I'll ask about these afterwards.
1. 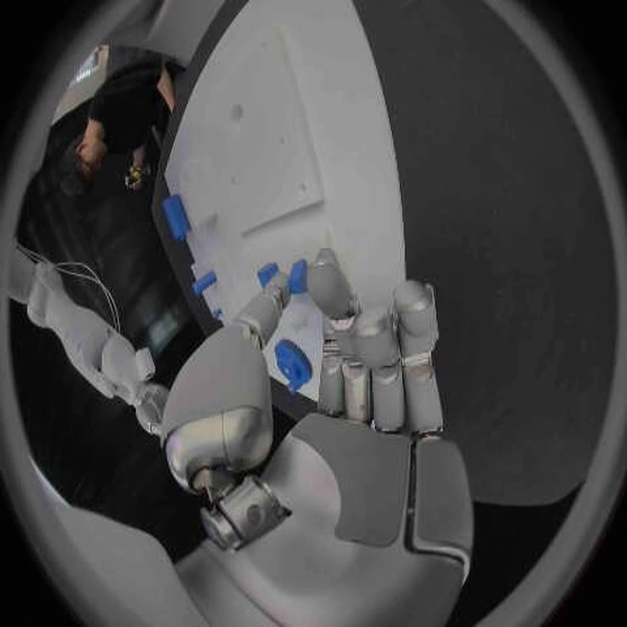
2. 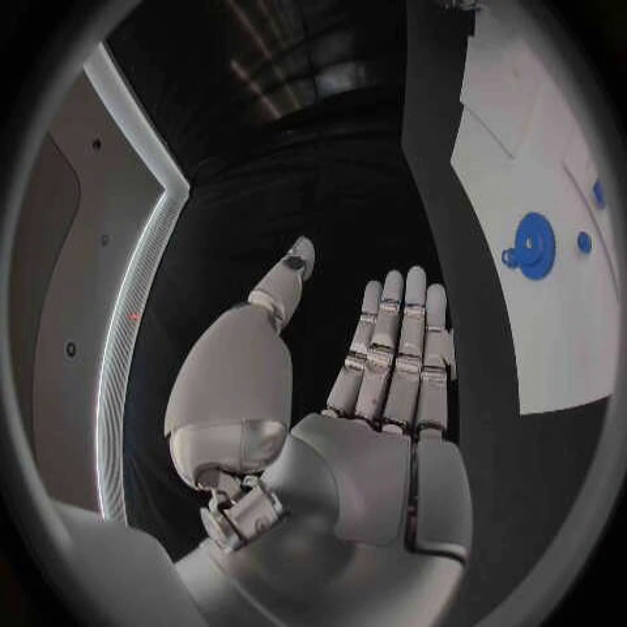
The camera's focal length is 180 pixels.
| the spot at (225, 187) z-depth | 44.0 in |
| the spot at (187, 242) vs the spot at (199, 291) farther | the spot at (187, 242) |
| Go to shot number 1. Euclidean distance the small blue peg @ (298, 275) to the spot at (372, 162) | 3.1 in |
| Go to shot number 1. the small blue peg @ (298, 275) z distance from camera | 5.1 in |
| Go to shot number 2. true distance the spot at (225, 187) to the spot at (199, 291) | 28.3 in |
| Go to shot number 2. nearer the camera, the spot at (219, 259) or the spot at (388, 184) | the spot at (388, 184) |
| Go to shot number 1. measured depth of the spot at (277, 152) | 4.3 in |
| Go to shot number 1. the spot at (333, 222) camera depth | 4.6 in |
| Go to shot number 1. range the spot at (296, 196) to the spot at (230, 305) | 8.0 in |
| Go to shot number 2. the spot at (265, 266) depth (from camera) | 30.5 in |
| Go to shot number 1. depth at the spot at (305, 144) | 3.8 in |
